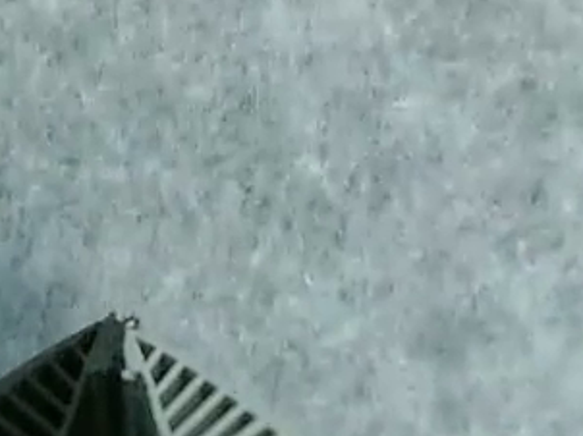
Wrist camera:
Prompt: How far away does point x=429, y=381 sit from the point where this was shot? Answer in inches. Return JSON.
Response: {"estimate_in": 5.7}

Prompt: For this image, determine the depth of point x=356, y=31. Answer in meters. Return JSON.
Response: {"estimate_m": 0.151}

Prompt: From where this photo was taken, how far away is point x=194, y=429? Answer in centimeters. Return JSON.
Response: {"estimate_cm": 10.3}

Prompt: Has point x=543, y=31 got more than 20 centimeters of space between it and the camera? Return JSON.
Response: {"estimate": false}

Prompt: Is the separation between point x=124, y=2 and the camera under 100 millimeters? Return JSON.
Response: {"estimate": false}

